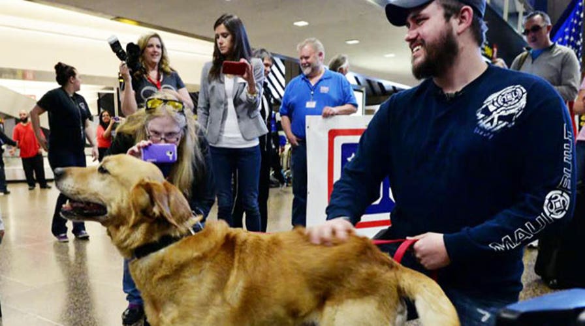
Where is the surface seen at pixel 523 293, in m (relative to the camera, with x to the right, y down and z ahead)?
(1.66, 0.93, 3.13)

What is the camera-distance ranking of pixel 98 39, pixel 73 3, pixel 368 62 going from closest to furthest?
pixel 73 3 < pixel 98 39 < pixel 368 62

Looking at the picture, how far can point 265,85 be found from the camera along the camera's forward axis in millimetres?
4758

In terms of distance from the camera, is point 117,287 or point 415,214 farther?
point 117,287

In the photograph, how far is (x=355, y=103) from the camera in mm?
4230

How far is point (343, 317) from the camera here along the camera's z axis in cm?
139

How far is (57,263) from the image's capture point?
395 centimetres

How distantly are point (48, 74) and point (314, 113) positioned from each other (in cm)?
992

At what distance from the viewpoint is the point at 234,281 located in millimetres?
1548

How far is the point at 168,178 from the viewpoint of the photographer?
7.80ft

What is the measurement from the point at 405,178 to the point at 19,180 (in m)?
13.1

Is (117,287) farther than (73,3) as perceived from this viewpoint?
No

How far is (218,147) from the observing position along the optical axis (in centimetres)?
335

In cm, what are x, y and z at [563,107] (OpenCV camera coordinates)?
(83, -17, 135)

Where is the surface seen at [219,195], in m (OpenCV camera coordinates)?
(-0.56, 0.25, 3.35)

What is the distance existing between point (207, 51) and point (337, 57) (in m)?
9.76

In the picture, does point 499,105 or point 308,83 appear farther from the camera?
point 308,83

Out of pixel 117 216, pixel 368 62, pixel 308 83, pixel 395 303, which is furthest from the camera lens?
pixel 368 62

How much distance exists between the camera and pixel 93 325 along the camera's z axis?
263 cm

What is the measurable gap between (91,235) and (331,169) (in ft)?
10.7

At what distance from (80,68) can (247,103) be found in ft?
33.3

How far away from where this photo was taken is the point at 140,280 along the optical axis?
166 centimetres

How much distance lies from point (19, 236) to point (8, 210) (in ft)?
8.29
